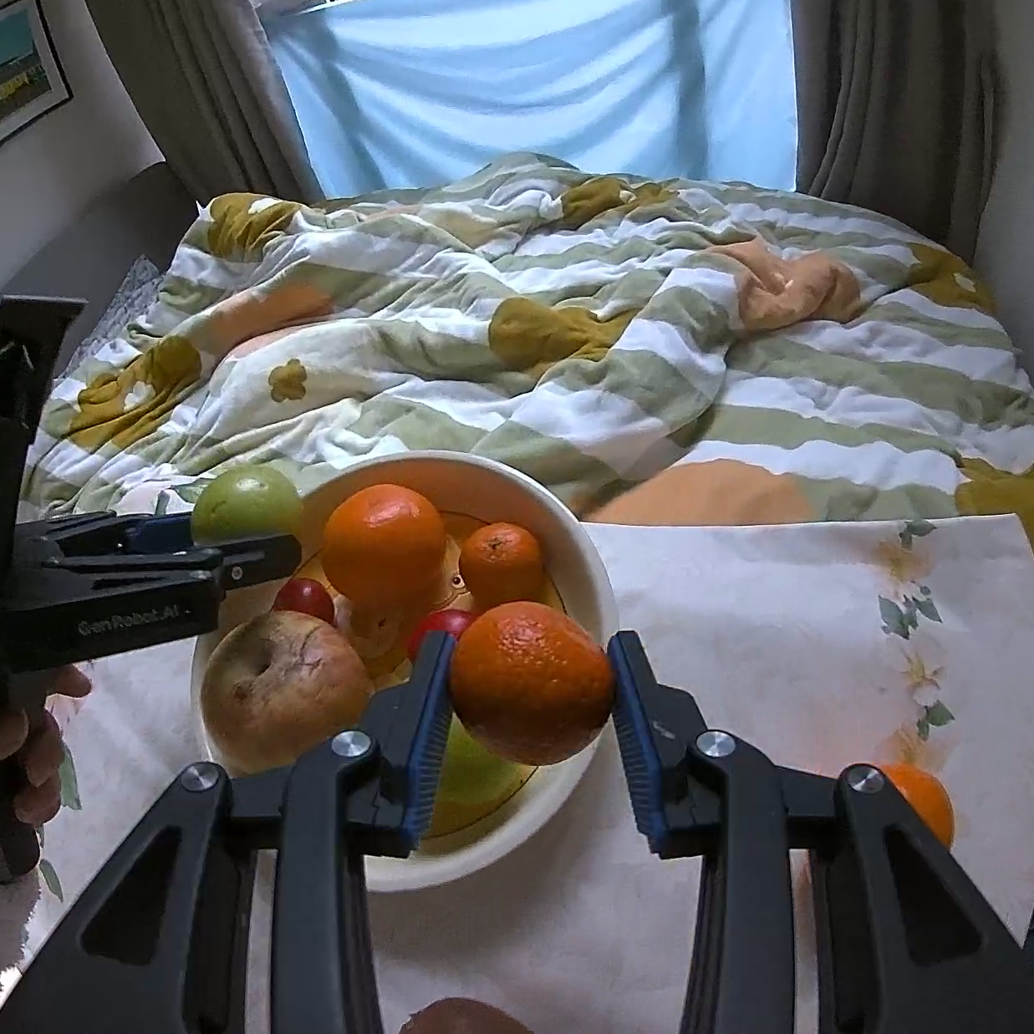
Counting items across the picture from one side, which side, right or left, should you count from for the yellowish apple to be counted after the mandarin at x=532, y=684?
=> right
If the mandarin at x=532, y=684 and the yellowish apple swapped places, which one would move rightward in the picture, the yellowish apple or the mandarin at x=532, y=684?
=> the yellowish apple
Dragging both straight at the camera, does the mandarin at x=532, y=684 reach it after the yellowish apple?
=> no
Were the white floral cloth at x=821, y=617 exchanged with an item placed at the very middle of the picture, in which direction, left or right, would the white floral cloth at x=821, y=617 be carried?
=> left
Reading the photo left to right like a line of English text, do you come to the white floral cloth at x=821, y=617 before or after the photo's centre?
=> after
